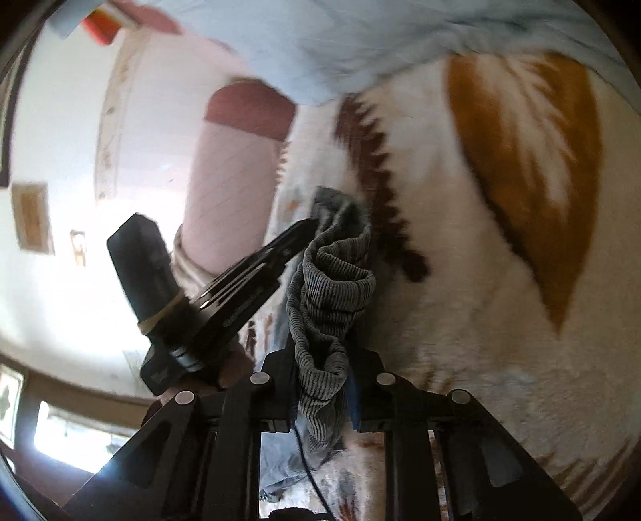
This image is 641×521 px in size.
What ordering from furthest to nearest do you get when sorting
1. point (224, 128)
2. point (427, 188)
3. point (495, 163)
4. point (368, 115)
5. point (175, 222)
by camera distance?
point (175, 222) > point (224, 128) > point (368, 115) > point (427, 188) > point (495, 163)

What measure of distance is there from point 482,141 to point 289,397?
0.445ft

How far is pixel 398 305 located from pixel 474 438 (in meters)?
0.10

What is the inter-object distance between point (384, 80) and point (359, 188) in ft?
0.34

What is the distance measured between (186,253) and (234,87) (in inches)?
16.30

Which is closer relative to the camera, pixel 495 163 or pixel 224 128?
pixel 495 163

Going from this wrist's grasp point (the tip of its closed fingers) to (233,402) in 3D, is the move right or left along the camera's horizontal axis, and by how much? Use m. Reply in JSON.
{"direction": "left", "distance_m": 0.026}

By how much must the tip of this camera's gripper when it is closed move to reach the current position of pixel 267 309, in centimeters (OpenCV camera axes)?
(-8.4, 3.1, 25.6)

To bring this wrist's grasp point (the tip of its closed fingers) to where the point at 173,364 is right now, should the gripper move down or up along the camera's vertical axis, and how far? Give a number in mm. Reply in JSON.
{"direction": "down", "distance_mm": 25}

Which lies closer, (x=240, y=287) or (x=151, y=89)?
(x=240, y=287)

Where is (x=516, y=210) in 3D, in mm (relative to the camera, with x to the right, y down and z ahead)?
(81, -23, 75)

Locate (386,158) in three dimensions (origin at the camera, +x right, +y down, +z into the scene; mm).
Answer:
(49, -79, 162)

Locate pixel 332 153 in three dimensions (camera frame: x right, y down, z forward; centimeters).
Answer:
(1.4, -11.9, 23.9)

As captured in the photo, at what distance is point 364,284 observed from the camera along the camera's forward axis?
0.388ft

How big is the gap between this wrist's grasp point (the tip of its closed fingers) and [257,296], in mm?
43

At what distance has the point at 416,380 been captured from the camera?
0.364 feet

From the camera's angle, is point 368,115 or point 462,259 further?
point 368,115

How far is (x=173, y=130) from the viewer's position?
561 millimetres

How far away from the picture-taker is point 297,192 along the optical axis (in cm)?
32.3

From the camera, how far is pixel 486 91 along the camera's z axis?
0.08 m

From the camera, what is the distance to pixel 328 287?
0.11 m

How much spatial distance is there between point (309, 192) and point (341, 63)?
156mm

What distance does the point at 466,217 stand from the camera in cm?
9.9

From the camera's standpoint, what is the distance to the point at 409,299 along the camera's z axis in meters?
0.13

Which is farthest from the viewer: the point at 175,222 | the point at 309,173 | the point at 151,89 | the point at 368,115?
the point at 175,222

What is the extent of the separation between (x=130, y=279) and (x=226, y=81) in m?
0.57

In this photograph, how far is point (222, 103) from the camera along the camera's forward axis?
16.05 inches
